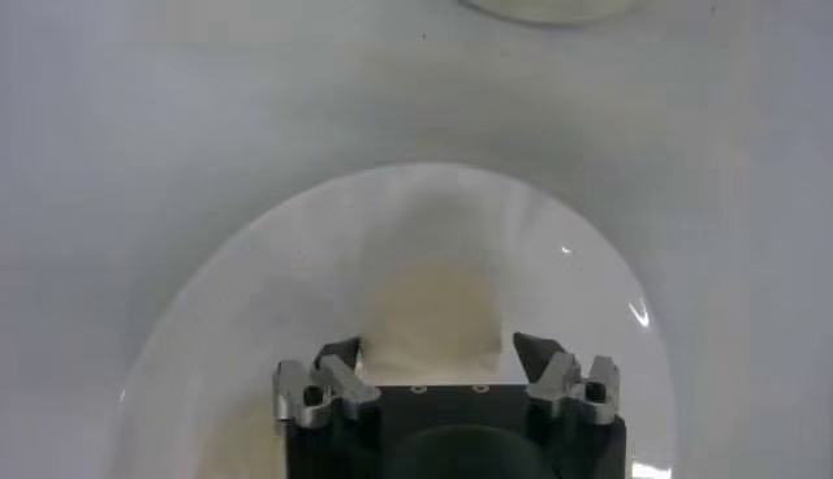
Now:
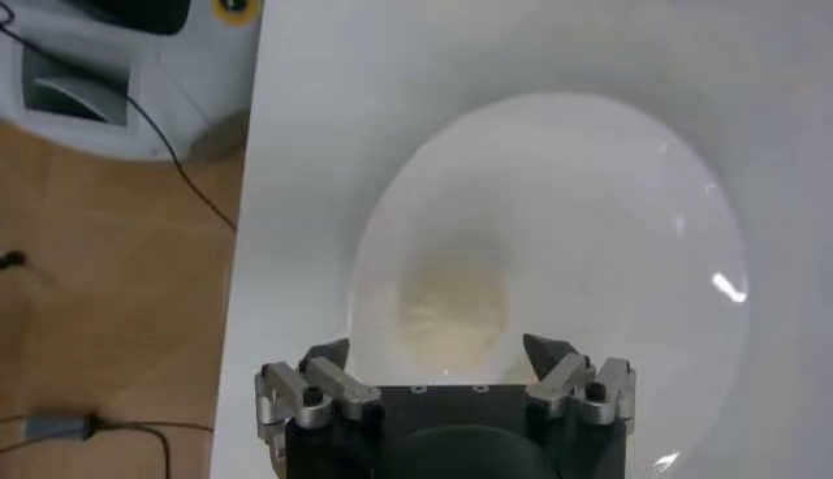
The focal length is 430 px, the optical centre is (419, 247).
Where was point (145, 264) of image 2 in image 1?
out of view
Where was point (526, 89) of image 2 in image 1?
[379, 153]
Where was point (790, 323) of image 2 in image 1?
[721, 411]
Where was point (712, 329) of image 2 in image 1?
[637, 440]
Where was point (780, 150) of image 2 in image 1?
[692, 211]
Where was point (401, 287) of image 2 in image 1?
[205, 451]
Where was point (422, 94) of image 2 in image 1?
[229, 167]
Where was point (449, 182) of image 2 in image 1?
[269, 294]
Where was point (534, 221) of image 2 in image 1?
[400, 331]
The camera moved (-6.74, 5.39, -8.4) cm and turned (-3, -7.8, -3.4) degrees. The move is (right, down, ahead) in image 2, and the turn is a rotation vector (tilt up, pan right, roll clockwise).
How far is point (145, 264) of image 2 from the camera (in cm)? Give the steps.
Same point in image 1: out of view, so can't triangulate
Depth by eye ≈ 104.3 cm
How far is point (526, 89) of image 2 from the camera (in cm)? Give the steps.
Same point in image 1: (379, 153)
Lens distortion: small
Corrected for the turn = (379, 153) rotated by (3, 7.8, 3.4) degrees = (444, 129)
Parallax in x = 444 - 526 = -82 px
Pixels from centre = 444 - 419 = 25 px
Depth = (focal length × move right - pixels from centre × move ahead) / parallax = (430 × (-6.74) - 25 × (-8.4)) / (-82) = (-2898.2 - (-210)) / (-82) = -2688.2 / (-82) = 32.8 cm
